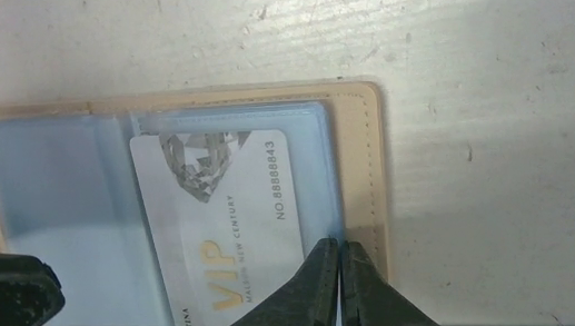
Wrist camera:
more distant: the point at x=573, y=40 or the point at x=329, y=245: The point at x=329, y=245.
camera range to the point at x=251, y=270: 0.167m.
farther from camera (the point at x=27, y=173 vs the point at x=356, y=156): The point at x=27, y=173.
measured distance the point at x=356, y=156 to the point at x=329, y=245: 0.028m.
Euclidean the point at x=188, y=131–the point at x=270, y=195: 0.034m.
